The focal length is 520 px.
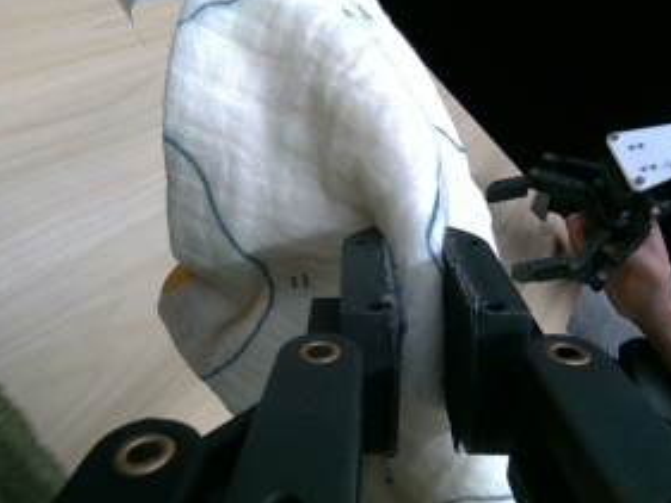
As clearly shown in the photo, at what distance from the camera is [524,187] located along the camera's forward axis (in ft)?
1.484

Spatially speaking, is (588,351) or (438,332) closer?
(588,351)

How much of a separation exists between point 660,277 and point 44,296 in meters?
0.469

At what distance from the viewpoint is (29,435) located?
0.769 ft

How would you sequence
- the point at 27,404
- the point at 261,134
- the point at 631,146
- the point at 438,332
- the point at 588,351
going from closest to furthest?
the point at 588,351 < the point at 438,332 < the point at 261,134 < the point at 27,404 < the point at 631,146

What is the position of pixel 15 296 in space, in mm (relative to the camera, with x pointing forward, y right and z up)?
(256, -152, -21)

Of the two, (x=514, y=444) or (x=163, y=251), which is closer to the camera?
(x=514, y=444)

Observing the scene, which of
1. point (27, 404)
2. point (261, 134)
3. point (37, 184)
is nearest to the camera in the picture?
point (261, 134)

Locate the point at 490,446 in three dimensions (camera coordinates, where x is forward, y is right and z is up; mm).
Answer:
(80, 24, -30)

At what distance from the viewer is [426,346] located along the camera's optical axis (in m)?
0.092

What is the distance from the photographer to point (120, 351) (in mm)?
269

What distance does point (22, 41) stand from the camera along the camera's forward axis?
1.049 ft

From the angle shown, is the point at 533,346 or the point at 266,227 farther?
the point at 266,227

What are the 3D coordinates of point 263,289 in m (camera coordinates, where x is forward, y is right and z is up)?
(0.129, -0.017, -0.009)

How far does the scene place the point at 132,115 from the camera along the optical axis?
33.7 cm

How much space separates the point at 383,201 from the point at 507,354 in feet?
0.124

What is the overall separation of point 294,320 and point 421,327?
0.147 feet

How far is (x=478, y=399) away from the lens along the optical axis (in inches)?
3.06

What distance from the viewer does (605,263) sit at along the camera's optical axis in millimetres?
406

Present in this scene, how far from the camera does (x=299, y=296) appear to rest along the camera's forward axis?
0.416 feet

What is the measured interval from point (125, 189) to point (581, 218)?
0.370 metres
